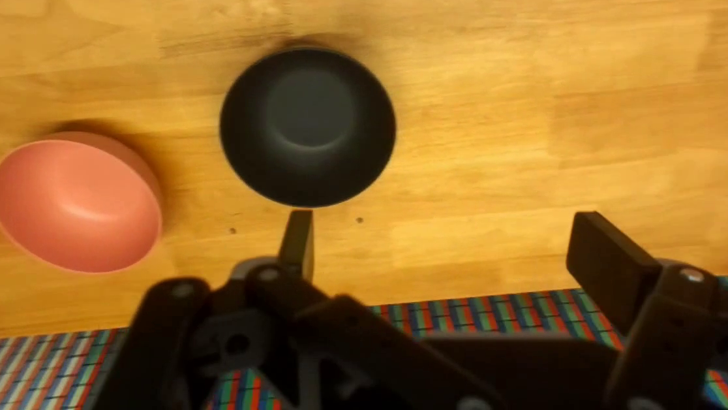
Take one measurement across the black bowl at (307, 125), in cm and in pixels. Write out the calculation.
Real size: about 17.5 cm
Edge pixels: (220, 127), (395, 127)
Size in pixels = 395 - 220 = 175 px
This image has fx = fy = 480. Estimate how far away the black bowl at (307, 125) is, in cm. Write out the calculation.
Depth = focal length * real size / size in pixels = 480 * 17.5 / 175 = 48.0 cm
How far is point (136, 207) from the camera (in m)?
0.566
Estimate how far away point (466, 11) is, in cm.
47.3
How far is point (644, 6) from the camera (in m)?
0.475
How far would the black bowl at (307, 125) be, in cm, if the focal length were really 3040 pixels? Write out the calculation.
Depth = focal length * real size / size in pixels = 3040 * 17.5 / 175 = 304.0 cm
